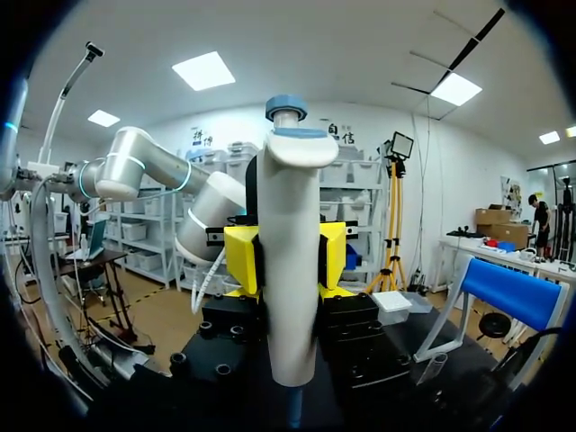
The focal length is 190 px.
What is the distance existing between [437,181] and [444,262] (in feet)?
3.953

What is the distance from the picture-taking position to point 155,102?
1951 mm

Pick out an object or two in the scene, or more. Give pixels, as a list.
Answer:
- pipette (290, 271)

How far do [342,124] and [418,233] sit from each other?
182.5 cm

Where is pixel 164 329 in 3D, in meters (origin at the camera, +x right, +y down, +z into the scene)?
(-1.151, 1.077, 1.163)

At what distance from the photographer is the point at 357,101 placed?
2227 millimetres

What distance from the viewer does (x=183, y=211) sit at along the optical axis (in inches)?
86.62

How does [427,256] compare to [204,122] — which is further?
[204,122]

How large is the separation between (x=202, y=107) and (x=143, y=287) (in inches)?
108.93

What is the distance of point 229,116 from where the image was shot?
246.6 centimetres

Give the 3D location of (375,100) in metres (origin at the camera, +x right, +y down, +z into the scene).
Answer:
(1.153, -1.515, 2.114)

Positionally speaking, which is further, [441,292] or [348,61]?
[441,292]

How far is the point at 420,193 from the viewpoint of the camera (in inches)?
86.15

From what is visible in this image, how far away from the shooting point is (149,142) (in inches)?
14.64

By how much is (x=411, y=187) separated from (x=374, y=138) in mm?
841

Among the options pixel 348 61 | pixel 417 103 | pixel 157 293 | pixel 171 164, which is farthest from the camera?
pixel 417 103

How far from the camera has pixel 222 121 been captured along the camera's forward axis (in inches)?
97.42

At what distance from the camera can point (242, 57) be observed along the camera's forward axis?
56.58 inches
